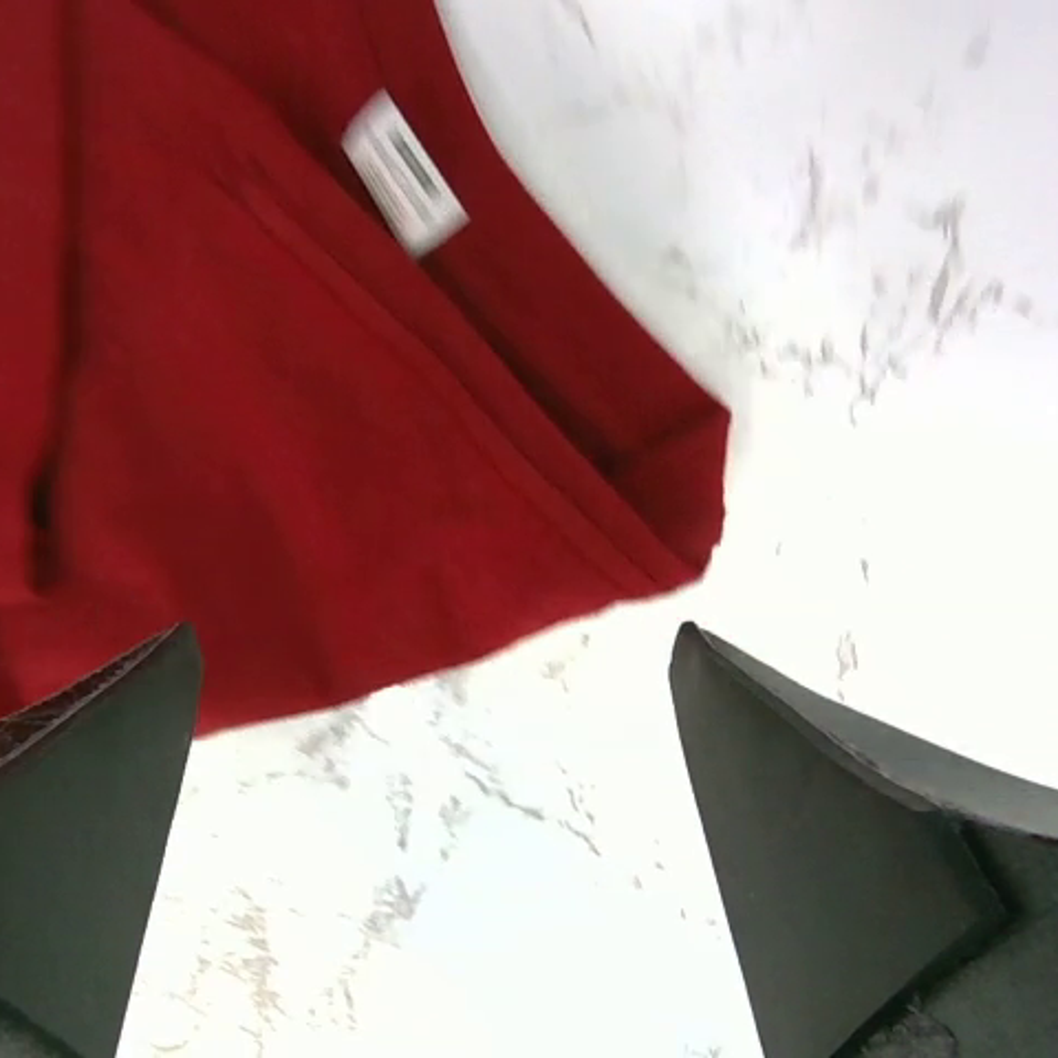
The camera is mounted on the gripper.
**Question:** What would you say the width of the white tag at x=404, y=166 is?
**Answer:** 1.4 centimeters

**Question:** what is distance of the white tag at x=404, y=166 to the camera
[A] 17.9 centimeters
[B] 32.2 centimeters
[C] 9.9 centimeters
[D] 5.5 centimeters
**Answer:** [A]

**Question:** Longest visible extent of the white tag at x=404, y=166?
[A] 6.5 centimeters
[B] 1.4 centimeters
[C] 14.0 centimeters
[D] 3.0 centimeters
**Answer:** [D]

